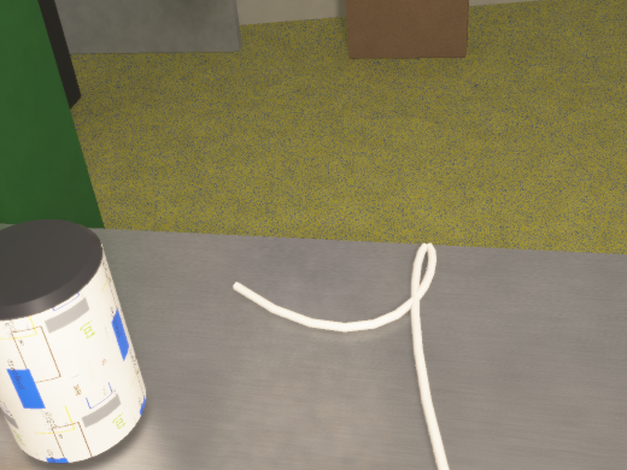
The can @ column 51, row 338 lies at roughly 13.7 inches from the camera.
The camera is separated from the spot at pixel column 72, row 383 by 14.5 inches.
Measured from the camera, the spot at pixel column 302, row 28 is 109.8 inches away.
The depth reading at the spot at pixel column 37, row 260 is 14.3 inches.
